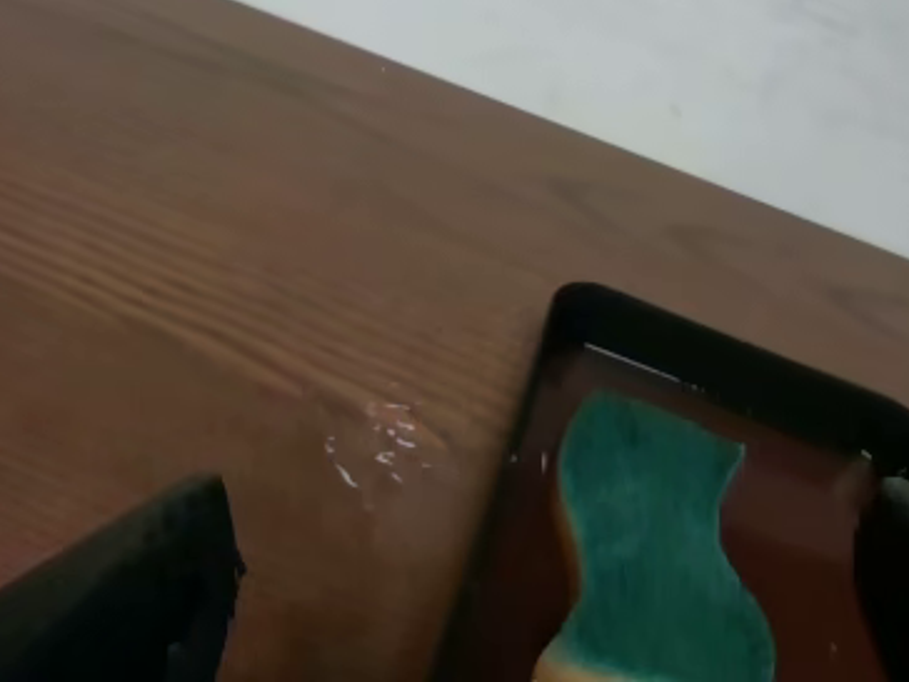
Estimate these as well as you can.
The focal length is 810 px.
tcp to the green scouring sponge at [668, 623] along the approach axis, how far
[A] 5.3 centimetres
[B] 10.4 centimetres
[B]
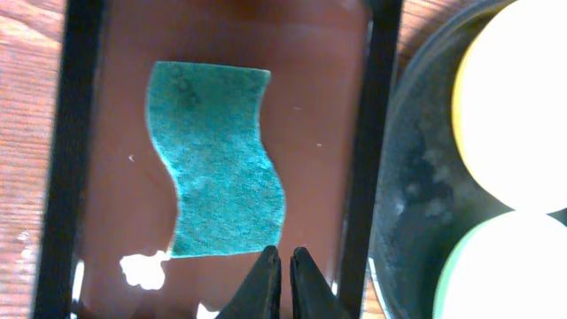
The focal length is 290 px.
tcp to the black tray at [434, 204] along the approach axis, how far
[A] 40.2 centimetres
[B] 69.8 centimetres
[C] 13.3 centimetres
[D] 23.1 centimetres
[C]
